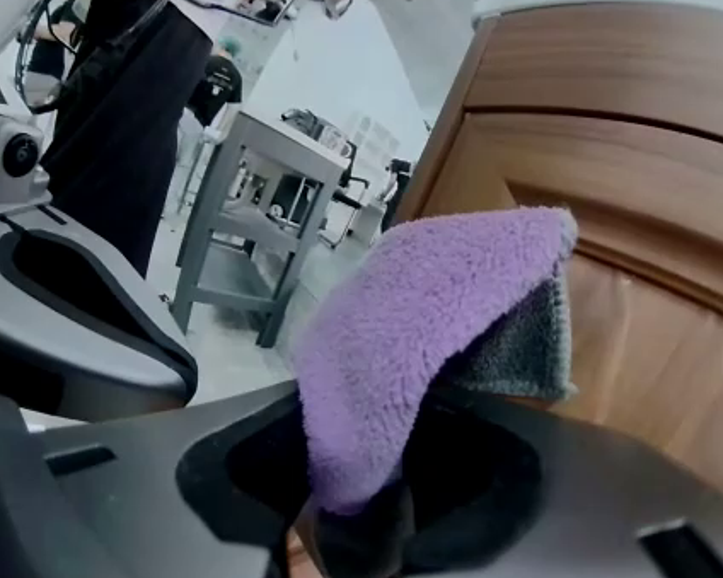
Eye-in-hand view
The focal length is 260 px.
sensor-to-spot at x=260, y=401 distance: 8cm
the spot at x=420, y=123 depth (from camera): 410cm
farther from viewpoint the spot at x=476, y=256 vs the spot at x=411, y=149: the spot at x=411, y=149
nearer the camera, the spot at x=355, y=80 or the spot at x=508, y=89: the spot at x=508, y=89
